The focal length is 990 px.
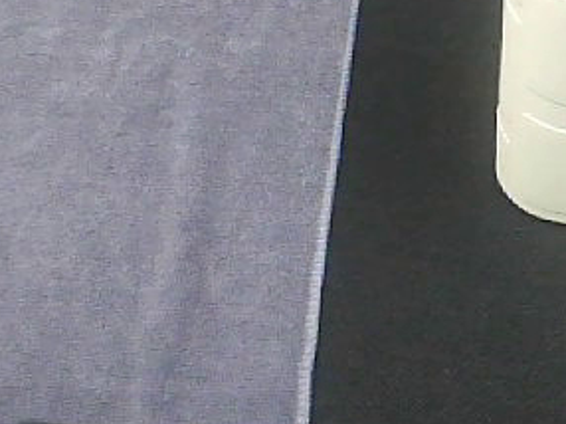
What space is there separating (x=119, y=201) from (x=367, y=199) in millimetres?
114

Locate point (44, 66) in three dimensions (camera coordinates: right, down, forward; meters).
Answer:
(-0.121, -0.074, 0.530)

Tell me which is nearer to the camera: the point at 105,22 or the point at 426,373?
the point at 426,373

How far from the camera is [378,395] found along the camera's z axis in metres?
0.395

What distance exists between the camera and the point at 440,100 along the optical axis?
50.6 cm

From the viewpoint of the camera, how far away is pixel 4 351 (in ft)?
1.366

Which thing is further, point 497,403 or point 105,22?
point 105,22

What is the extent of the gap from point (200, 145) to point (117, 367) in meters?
0.128

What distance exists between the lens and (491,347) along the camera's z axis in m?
0.407

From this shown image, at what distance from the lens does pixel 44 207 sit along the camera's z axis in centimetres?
46.7

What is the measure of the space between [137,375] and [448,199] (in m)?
0.163

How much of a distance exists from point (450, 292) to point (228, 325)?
0.096 m

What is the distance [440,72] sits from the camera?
1.703ft

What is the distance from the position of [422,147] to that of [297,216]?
75 mm

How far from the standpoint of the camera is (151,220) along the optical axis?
459mm

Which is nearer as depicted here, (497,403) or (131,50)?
(497,403)

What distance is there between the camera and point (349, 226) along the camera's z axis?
1.484 feet

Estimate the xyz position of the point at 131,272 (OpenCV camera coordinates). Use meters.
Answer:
(-0.065, 0.026, 0.440)

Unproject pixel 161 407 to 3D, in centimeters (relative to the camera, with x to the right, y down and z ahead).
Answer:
(-4.7, 7.7, 39.6)

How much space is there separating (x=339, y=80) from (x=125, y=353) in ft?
0.619

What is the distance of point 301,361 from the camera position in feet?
1.333
